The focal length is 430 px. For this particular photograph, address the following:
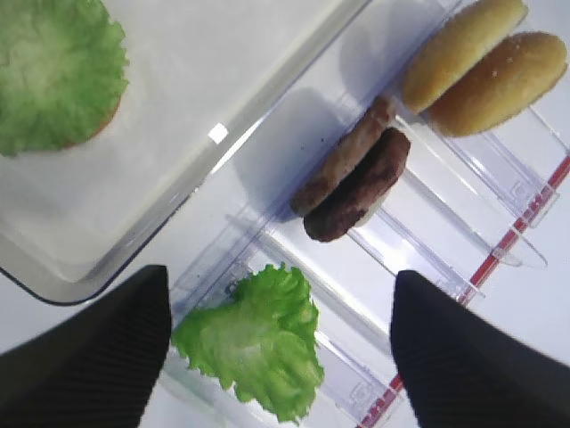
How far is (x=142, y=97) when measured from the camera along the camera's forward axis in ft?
0.99

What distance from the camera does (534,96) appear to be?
0.26m

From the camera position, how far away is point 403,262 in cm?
34.9

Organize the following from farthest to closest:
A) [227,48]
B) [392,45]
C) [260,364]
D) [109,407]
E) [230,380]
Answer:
[392,45]
[227,48]
[230,380]
[260,364]
[109,407]

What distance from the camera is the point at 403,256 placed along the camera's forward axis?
349 mm

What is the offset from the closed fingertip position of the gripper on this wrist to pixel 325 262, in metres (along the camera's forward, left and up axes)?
(0.214, -0.030, -0.023)

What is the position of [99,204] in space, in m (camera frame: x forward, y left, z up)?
(0.299, 0.129, -0.003)

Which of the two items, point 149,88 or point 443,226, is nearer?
point 149,88

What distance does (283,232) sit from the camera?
1.080 feet

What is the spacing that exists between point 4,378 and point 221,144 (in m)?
0.26

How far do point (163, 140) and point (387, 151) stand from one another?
156 mm

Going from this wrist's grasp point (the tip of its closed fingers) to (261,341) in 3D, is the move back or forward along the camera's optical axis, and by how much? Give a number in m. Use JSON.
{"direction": "forward", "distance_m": 0.133}

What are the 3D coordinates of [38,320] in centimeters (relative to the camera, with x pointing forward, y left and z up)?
(29.5, 16.7, -8.0)

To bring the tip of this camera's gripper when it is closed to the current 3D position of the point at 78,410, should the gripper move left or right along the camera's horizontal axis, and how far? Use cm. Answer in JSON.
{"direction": "left", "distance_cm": 3.3}

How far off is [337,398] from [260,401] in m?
0.09

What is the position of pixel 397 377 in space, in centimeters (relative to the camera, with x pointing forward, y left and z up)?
(35.0, -8.8, -14.1)

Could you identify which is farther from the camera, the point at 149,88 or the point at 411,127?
the point at 411,127

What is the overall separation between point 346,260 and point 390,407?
12.3 cm

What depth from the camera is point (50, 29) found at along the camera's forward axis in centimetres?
27.3

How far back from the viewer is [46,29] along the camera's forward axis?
272 millimetres

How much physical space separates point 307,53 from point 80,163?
7.07 inches

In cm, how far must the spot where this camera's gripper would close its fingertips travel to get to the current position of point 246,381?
18.0

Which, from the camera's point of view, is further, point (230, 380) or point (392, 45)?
point (392, 45)

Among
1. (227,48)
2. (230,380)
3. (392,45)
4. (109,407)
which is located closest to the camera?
(109,407)

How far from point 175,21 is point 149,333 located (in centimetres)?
25.8

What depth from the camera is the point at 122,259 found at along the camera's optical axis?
290 mm

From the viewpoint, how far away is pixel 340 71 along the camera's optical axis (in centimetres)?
33.5
